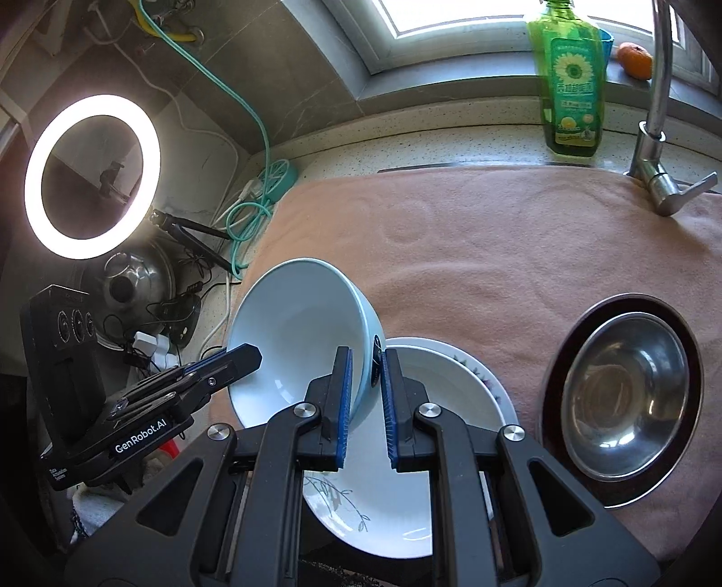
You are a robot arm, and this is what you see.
(1) Give me the range from the camera to the point at (275, 393).
Solution: About 16.9 centimetres from the camera.
(2) From where this photo was taken, how far away is the point at (442, 245)?
Solution: 28.5 centimetres, roughly.
(3) Measure how far the point at (145, 300) and the point at (442, 245) are from each other.
Solution: approx 66.7 centimetres
(4) Is the point at (280, 400) farther from the camera than the point at (434, 336), or is it the other way around?
Solution: The point at (434, 336) is the more distant one.
